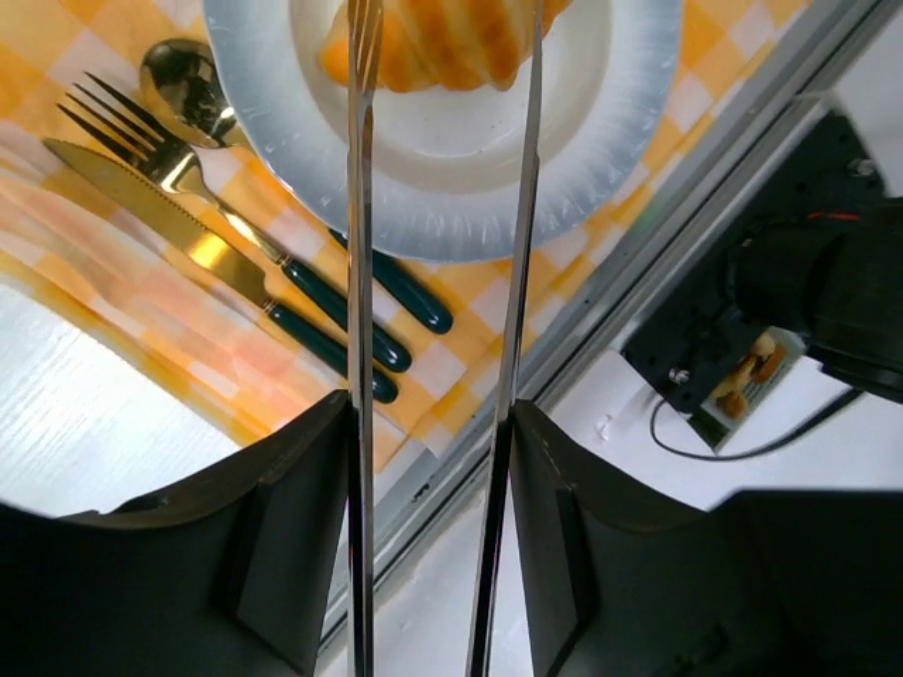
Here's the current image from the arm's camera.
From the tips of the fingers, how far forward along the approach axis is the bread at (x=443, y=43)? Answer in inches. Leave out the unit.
5.9
